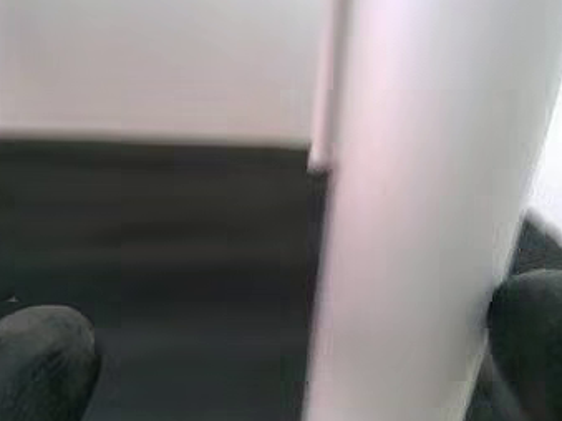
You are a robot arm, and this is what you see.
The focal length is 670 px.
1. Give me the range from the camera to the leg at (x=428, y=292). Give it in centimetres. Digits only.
9.7
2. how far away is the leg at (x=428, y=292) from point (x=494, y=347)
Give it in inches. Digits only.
0.5
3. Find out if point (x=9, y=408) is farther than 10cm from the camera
No.
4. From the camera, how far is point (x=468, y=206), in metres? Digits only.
0.094
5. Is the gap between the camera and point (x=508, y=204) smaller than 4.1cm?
No.
